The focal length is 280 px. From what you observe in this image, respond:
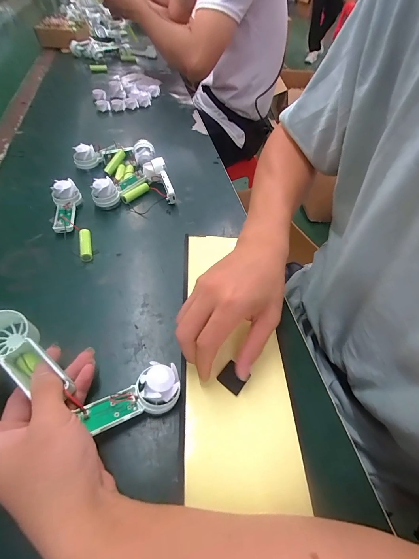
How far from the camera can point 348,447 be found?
0.38 metres

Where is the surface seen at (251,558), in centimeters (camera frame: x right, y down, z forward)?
(2.4, 16.0, 16.3)

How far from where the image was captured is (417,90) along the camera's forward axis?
19.7 cm

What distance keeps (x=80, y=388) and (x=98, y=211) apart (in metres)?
0.28

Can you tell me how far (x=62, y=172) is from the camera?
0.49 m

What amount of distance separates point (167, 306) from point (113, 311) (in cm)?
6.1

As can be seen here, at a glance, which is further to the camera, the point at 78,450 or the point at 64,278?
the point at 64,278

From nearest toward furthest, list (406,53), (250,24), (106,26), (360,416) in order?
(406,53)
(360,416)
(250,24)
(106,26)

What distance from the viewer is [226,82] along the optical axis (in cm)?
81.4

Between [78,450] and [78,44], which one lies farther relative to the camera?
[78,44]

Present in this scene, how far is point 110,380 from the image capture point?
0.28 meters

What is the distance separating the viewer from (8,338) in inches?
10.25

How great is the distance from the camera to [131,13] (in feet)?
2.37

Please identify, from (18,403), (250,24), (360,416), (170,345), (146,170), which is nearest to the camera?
(18,403)

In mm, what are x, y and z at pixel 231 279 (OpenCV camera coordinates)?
(20, 0, 256)

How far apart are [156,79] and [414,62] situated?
0.81 m

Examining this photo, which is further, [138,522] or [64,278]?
[64,278]

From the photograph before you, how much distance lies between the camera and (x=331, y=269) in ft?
1.05

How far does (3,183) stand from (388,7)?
52.2cm

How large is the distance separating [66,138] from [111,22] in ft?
2.79

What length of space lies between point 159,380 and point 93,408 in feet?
0.20

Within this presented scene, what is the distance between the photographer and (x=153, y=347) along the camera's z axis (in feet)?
1.00

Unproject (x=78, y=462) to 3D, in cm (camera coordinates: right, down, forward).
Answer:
(-8.3, 11.6, 18.0)
